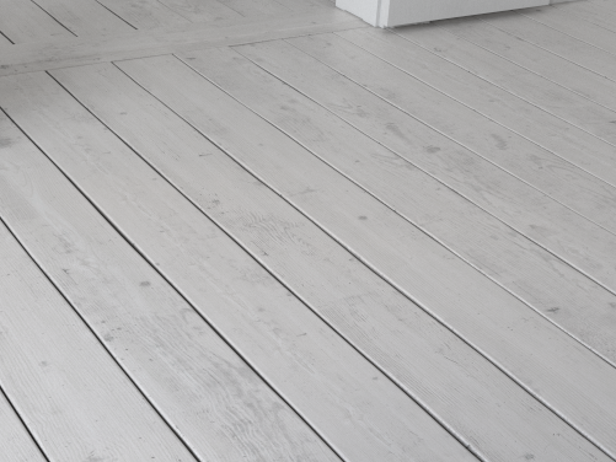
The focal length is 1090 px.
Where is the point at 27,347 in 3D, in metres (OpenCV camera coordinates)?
(-0.43, 0.18, 1.73)

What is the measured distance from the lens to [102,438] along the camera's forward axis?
155 cm

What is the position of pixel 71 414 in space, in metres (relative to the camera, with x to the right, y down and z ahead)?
(-0.34, 0.26, 1.59)

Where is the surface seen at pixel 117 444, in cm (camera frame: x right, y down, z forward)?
(-26, 30, 154)

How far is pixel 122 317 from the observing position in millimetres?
1815

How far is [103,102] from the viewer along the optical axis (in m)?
2.61

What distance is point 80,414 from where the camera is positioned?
5.22 ft

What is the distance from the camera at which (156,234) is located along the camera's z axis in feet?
6.79

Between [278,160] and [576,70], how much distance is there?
1100mm

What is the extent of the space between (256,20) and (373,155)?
957mm

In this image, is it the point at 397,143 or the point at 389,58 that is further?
the point at 389,58

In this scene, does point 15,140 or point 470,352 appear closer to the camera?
point 470,352

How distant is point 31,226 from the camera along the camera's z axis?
6.77 feet

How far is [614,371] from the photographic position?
1.76 metres

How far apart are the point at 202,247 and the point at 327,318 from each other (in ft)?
1.03

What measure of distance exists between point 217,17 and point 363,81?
2.01ft

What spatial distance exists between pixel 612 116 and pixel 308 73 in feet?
2.63

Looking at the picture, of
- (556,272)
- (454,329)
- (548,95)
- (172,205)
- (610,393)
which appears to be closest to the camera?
(610,393)

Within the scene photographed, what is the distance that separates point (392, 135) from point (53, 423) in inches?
48.7

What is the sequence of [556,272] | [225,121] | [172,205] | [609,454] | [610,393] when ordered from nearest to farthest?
1. [609,454]
2. [610,393]
3. [556,272]
4. [172,205]
5. [225,121]

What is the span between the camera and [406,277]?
1.99 metres

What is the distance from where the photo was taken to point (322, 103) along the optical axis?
270 cm
